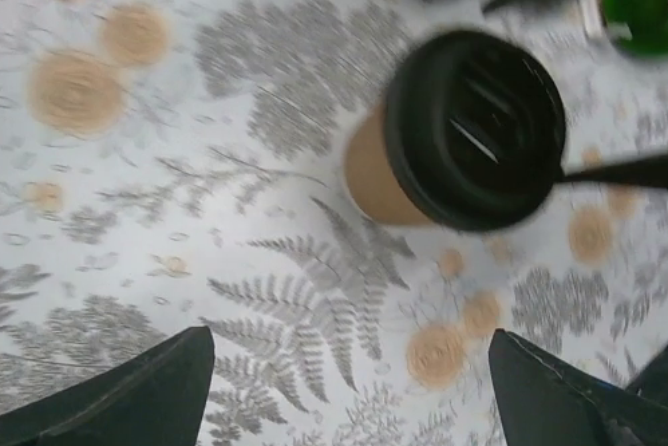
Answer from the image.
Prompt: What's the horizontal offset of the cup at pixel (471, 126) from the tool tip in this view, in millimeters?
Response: right 47

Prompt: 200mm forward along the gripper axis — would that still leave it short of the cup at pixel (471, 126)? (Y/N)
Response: N.

